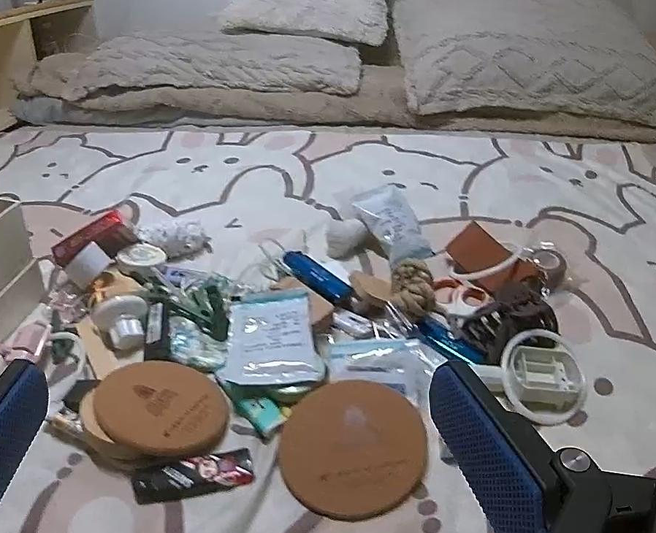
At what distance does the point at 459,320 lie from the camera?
1.299 feet

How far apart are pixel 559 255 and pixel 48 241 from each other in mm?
633

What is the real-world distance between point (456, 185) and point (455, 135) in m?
0.208

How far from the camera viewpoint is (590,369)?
34.3 cm

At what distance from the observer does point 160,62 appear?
85.7cm

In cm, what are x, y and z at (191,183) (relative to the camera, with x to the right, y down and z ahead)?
(-20.4, -12.5, 64.9)

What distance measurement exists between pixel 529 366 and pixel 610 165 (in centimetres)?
55.4

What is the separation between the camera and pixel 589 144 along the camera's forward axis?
77.5 cm

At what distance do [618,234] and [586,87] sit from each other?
45.8 centimetres

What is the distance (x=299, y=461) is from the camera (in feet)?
0.893

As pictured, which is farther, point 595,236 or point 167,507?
point 595,236

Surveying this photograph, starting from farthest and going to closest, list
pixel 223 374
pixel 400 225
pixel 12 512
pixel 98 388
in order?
pixel 400 225 → pixel 223 374 → pixel 98 388 → pixel 12 512

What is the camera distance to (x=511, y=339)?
0.349 meters

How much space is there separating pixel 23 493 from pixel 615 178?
2.837ft

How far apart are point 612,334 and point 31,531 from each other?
0.502 m

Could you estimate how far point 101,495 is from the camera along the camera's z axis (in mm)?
248

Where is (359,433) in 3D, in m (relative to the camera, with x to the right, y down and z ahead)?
(0.024, 0.109, 0.284)

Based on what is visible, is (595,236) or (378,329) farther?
(595,236)

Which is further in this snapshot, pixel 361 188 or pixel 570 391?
pixel 361 188

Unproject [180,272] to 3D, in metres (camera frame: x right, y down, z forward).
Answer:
(-0.152, 0.007, 0.450)

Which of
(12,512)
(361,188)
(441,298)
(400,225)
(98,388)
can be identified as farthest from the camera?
(361,188)

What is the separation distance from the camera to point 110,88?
859mm

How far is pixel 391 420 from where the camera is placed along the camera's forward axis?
0.950 feet
